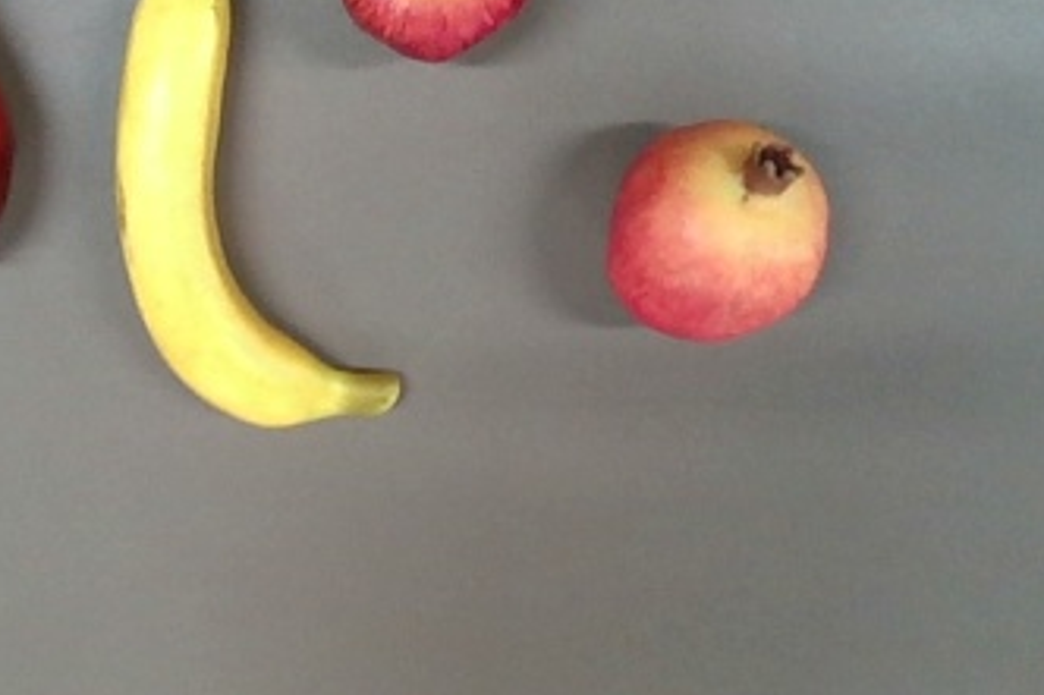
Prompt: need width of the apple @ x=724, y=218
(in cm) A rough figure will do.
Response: 7 cm

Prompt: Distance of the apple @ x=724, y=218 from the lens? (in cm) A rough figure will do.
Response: 41 cm

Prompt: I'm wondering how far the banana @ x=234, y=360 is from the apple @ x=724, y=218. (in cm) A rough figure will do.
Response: 19 cm

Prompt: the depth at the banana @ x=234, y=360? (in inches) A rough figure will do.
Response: 18 in

